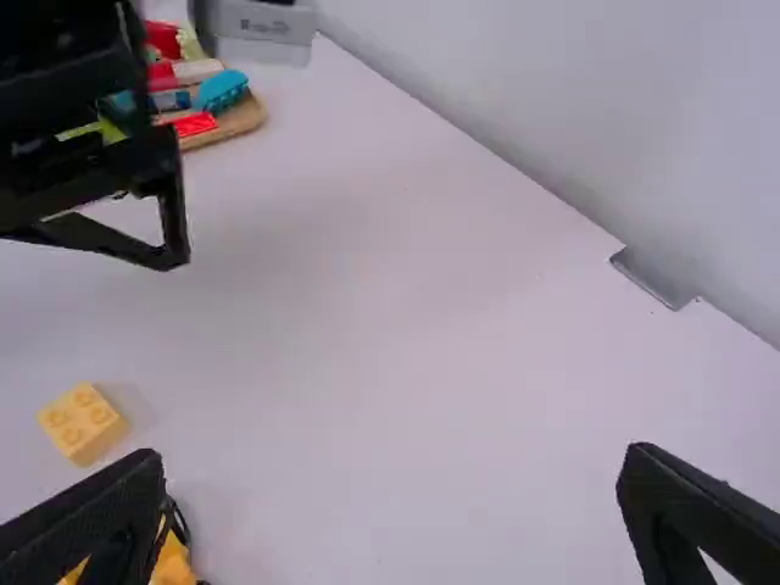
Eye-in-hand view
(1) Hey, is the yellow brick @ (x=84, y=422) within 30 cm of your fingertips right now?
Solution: Yes.
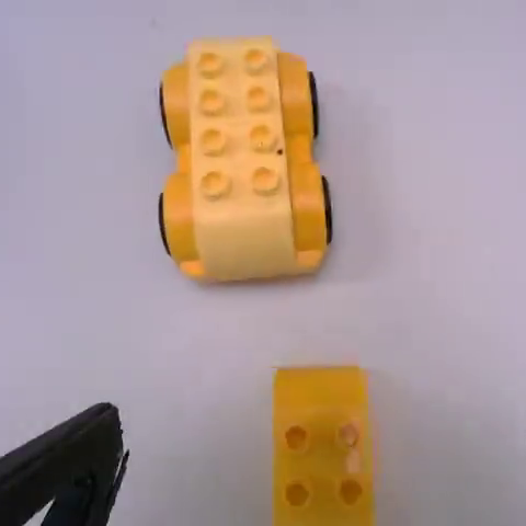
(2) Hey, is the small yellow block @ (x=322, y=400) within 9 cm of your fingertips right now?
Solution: Yes.
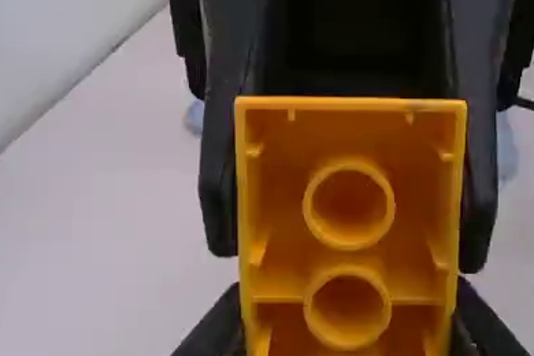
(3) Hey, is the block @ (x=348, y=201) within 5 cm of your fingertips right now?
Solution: Yes.
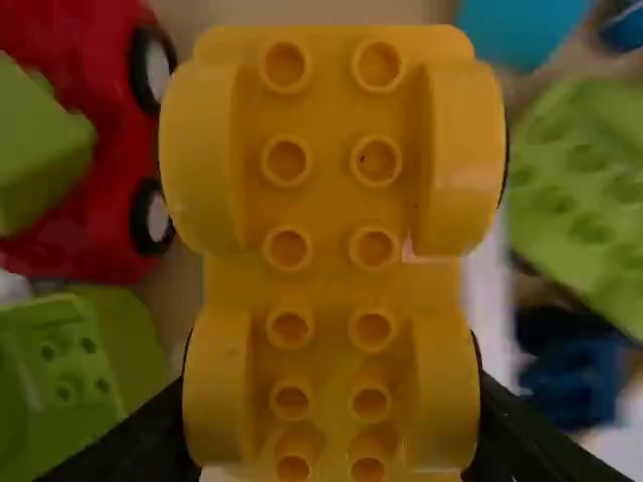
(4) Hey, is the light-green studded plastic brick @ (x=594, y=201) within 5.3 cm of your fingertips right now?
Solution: No.
